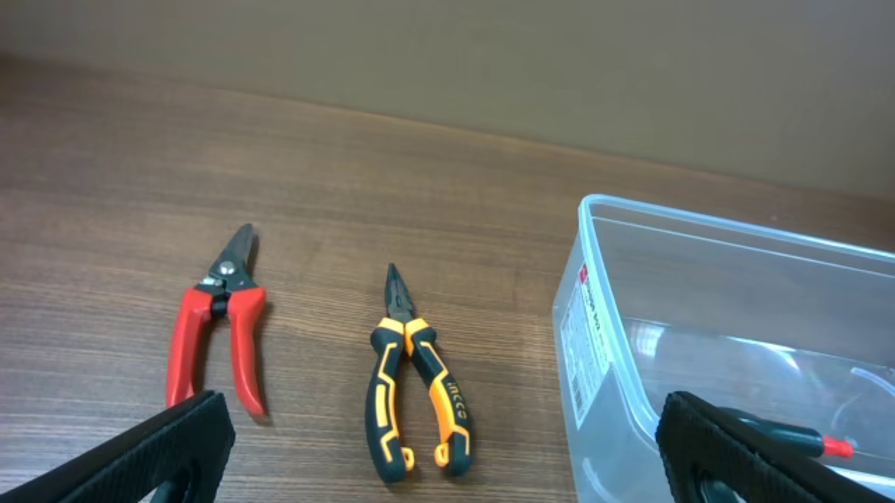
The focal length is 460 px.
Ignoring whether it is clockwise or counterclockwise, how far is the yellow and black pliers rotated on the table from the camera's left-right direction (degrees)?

74

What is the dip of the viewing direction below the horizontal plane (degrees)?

38

